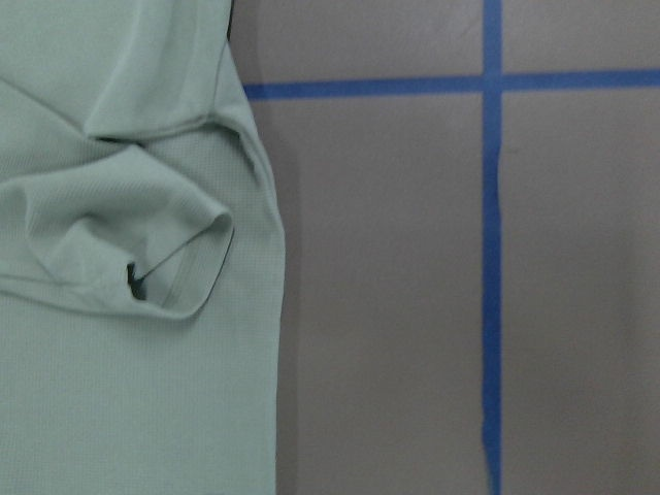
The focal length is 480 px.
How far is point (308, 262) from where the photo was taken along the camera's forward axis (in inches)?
10.57

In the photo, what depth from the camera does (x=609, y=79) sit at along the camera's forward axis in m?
0.251

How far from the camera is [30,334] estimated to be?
0.947ft

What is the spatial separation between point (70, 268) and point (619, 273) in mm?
307

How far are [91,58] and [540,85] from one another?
0.871 ft

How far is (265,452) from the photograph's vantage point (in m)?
0.264

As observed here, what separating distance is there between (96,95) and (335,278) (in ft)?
0.610

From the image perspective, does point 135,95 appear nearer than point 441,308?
No

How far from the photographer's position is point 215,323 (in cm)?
27.4

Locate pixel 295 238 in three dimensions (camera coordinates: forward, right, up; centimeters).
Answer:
(27.1, -2.0, 0.4)

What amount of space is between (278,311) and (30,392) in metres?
0.161

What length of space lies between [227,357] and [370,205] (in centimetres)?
11.8

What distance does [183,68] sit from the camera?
0.281 meters

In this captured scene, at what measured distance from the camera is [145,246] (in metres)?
0.283

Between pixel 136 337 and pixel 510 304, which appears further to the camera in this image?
pixel 136 337

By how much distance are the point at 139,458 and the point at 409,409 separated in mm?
158

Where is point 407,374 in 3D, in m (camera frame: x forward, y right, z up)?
(0.257, 0.041, -0.069)

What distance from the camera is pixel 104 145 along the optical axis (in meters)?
0.289

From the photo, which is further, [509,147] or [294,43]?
[294,43]

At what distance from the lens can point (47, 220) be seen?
0.937 feet

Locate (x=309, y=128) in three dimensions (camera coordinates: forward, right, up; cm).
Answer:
(27.3, -1.2, 6.7)
